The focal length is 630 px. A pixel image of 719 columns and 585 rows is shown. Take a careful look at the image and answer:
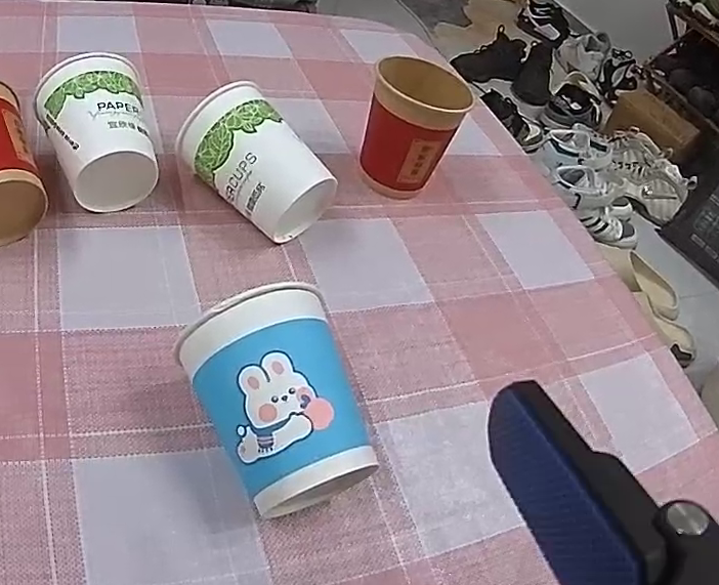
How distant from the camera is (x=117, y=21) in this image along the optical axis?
55.0 centimetres

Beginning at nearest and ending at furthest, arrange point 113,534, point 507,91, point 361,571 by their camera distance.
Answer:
point 113,534, point 361,571, point 507,91

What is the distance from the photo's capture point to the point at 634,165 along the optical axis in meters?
1.640

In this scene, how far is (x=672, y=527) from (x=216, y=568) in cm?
21.9

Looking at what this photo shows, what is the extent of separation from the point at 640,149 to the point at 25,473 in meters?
1.755

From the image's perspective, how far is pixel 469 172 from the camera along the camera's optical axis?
20.80 inches

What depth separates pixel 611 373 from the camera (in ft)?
1.349

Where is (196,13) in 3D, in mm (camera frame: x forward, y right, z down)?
(603, -166, -294)

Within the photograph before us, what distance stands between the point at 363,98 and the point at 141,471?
411 mm

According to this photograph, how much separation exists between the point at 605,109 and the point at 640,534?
233.2 centimetres

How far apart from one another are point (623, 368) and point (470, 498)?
171 millimetres

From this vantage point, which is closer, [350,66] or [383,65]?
[383,65]

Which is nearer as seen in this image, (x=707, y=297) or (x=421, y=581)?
(x=421, y=581)

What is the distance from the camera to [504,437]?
12.1 centimetres

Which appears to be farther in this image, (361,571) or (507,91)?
(507,91)

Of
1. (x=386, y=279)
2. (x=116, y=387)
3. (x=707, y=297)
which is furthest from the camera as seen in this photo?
(x=707, y=297)

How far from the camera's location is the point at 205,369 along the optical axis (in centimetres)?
26.4

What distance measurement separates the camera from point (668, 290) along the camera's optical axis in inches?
53.34

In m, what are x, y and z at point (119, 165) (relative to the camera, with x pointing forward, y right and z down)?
(0.346, -0.140, -0.074)

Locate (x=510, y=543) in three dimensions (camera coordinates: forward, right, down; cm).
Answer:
(30.3, 8.2, 13.0)

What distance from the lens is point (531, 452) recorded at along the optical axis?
0.110m

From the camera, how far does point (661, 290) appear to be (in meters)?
1.339

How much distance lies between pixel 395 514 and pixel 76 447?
15.6 cm
